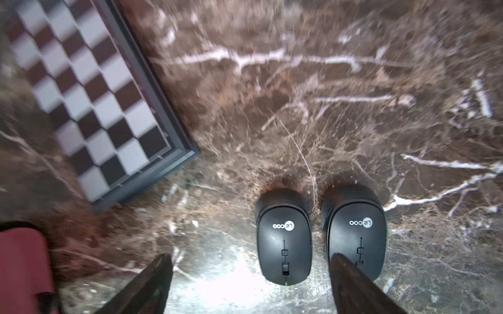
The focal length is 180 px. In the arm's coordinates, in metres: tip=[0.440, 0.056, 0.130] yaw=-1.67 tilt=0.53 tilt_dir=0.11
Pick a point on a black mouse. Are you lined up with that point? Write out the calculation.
Black mouse: pixel (283, 227)
Going straight down, the gripper lands at: (260, 218)
Error right in the picture ≈ 0.024 m
Error up in the picture ≈ -0.008 m
Picture right, in the arm's axes = (cos(yaw), sin(yaw)) = (cos(-1.67), sin(-1.67)) = (-0.099, -0.995)
Picture up, in the arm's axes = (-sin(yaw), cos(yaw)) = (0.995, -0.099)
Move = error right × picture right + error up × picture up = 0.024 × (-0.099, -0.995) + (-0.008) × (0.995, -0.099) = (-0.010, -0.023) m
Goal = tip + move = (0.440, 0.056) + (-0.010, -0.023) = (0.430, 0.033) m
Length of the move = √((-0.010)² + (-0.023)²) = 0.025 m
Lined up (within 0.02 m)? 0.025 ≥ 0.02, so no
